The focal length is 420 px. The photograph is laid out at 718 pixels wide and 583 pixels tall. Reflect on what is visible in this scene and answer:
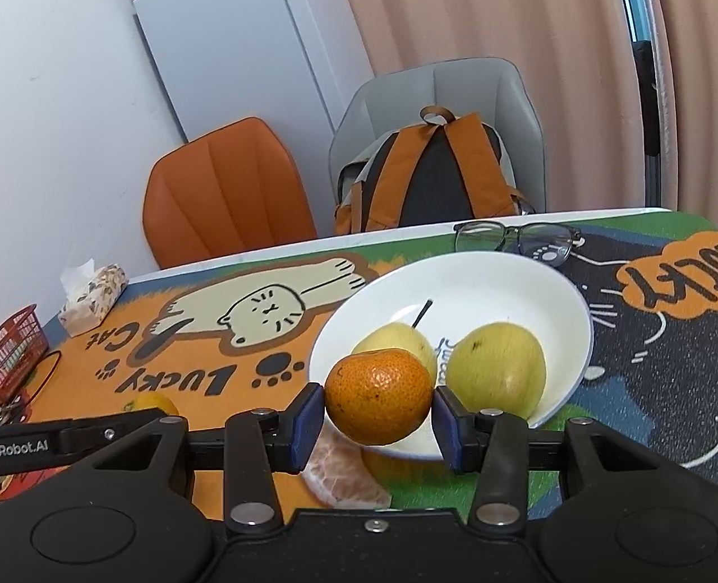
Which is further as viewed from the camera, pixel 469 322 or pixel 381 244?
pixel 381 244

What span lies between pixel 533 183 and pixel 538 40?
865 millimetres

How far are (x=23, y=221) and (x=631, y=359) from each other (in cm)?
110.9

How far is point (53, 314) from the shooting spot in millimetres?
793

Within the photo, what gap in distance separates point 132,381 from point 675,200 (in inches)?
70.28

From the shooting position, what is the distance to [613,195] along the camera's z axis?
4.497 ft

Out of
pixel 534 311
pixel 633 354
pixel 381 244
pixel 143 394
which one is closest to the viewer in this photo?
pixel 633 354

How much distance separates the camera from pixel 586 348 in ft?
0.762

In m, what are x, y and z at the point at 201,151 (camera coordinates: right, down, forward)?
(-0.466, -0.409, 1.120)

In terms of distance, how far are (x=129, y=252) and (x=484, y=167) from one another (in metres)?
0.930

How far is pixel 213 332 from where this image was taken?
478mm

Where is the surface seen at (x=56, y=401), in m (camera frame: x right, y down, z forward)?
(-0.436, 0.156, 0.471)

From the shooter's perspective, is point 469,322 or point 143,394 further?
point 143,394

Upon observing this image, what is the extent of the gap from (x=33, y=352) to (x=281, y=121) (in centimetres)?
86.9

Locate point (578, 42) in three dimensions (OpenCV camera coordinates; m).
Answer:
(0.738, -0.854, 1.098)

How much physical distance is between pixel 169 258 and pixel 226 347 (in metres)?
0.794

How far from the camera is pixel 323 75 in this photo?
3.306ft

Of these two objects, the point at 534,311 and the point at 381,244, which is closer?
the point at 534,311

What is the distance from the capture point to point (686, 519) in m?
0.043

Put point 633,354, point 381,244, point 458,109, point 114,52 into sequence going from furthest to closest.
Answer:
point 114,52 → point 458,109 → point 381,244 → point 633,354

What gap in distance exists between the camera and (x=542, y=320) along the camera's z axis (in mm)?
294

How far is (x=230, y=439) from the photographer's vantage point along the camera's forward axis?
8.3 cm

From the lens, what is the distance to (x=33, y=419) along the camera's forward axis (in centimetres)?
45.2
